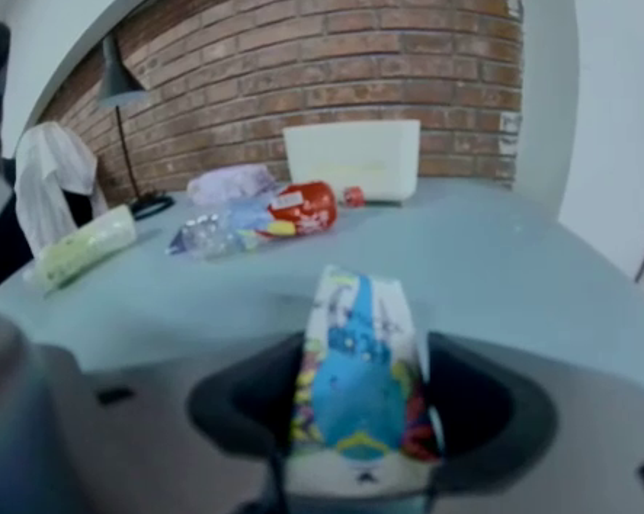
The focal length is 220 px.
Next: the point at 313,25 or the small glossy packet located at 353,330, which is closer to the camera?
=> the small glossy packet located at 353,330
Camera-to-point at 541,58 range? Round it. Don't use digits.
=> nineteen centimetres
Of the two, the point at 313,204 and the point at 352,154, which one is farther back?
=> the point at 352,154
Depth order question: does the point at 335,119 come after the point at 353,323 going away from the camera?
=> yes
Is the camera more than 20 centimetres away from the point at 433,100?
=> yes
